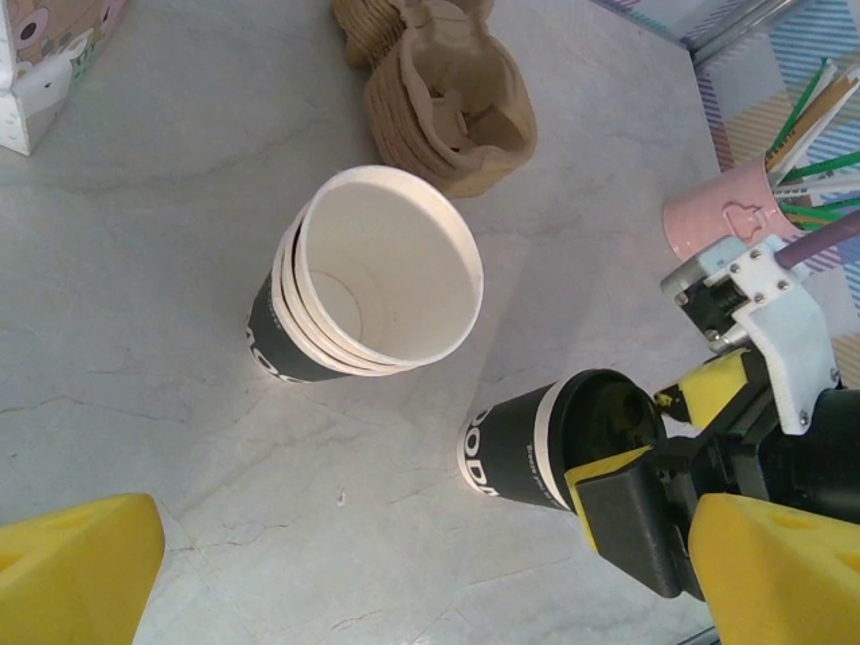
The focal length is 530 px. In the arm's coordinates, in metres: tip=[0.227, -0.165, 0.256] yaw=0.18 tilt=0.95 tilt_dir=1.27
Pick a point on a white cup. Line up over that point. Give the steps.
White cup: pixel (386, 261)
Going straight down, the gripper lands at: (184, 519)
Error right in the image ~ 0.068 m
Error up in the image ~ 0.130 m
Image right, in the arm's axes = (cos(yaw), sin(yaw)) = (cos(0.18), sin(0.18)) = (0.984, 0.179)
Image up, in the arm's axes = (-sin(yaw), cos(yaw)) = (-0.179, 0.984)
Move = error right * image right + error up * image up = 0.068 * (0.984, 0.179) + 0.130 * (-0.179, 0.984) = (0.044, 0.140) m
New position = tip + move = (0.227, -0.165) + (0.044, 0.140) = (0.271, -0.025) m
Length of the move = sqrt(0.044**2 + 0.140**2) = 0.147 m
Lined up before moving (within 0.02 m)? 0.147 >= 0.02, so no
